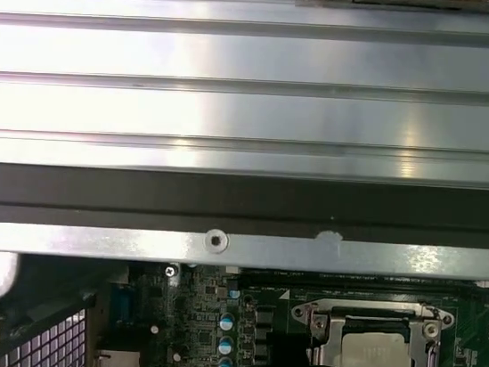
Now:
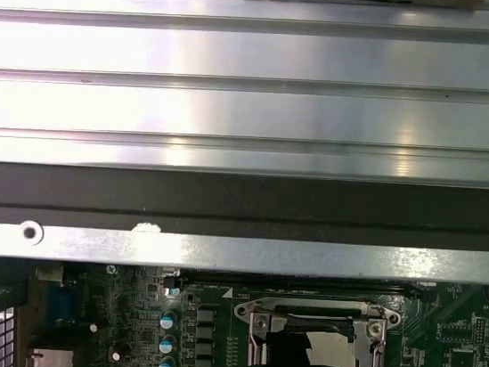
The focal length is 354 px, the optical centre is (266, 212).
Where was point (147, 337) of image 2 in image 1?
[204, 338]
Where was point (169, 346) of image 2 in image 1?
[228, 348]
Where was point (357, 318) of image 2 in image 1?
[413, 319]
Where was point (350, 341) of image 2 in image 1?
[406, 342]
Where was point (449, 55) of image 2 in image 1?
out of view
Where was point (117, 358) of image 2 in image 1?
[177, 359]
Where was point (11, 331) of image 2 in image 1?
[82, 333]
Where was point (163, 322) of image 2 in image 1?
[223, 323]
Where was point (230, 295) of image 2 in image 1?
[287, 296]
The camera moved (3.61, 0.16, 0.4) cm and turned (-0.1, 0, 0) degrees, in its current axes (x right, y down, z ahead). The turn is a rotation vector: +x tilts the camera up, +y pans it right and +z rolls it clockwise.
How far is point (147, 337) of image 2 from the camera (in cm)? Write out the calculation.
Match in image 1: (204, 338)
Lens distortion: small
With the camera's turn undone = (204, 338) rotated by (0.1, 0, 0) degrees = (204, 337)
Disparity in x = 204 - 147 = 57 px
Pixels from centre = 204 - 266 = -62 px
Depth = (focal length · move right - pixels from centre · move ahead) / disparity = (354 · 3.61 - (-62) · 0.4) / 57 = (1277.94 - (-24.8)) / 57 = 1302.74 / 57 = 22.9 cm
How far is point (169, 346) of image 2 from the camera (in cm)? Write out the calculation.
Match in image 1: (228, 348)
Lens distortion: small
With the camera's turn undone = (228, 348) rotated by (0.1, 0, 0) degrees = (228, 347)
Disparity in x = 228 - 169 = 59 px
Pixels from centre = 228 - 266 = -38 px
Depth = (focal length · move right - pixels from centre · move ahead) / disparity = (354 · 3.61 - (-38) · 0.4) / 59 = (1277.94 - (-15.2)) / 59 = 1293.14 / 59 = 21.9 cm
